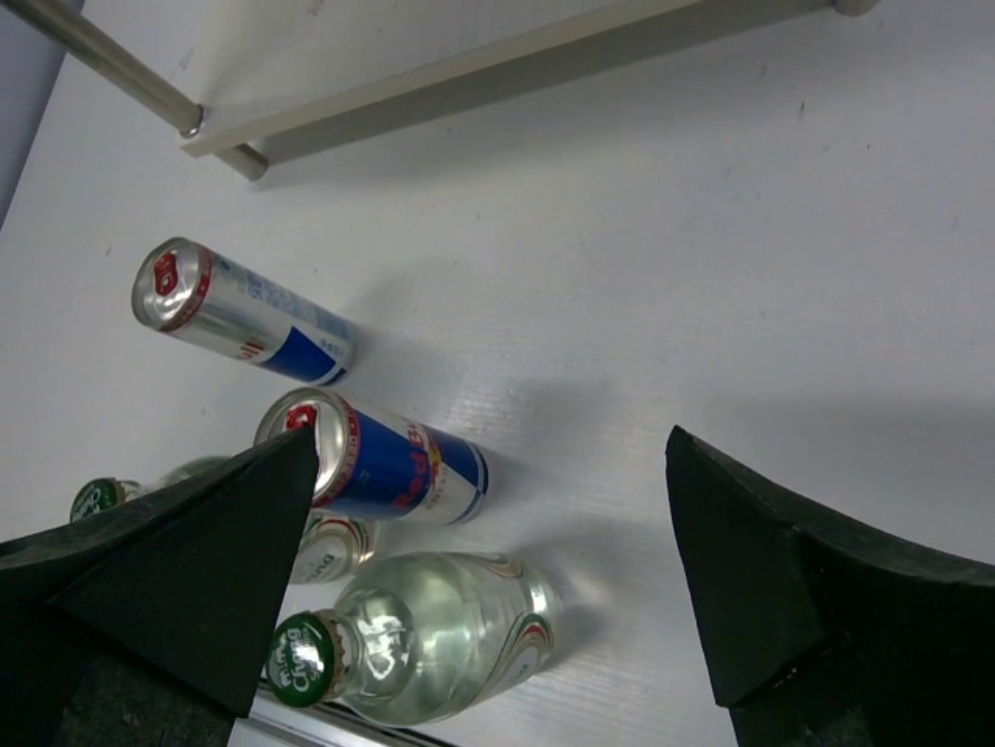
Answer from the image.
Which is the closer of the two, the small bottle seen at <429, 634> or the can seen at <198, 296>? the small bottle
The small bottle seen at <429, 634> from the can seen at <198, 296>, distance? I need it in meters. 0.211m
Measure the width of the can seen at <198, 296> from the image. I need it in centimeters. 4.9cm
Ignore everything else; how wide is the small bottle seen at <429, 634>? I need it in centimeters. 6.1cm
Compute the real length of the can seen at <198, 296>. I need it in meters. 0.137m
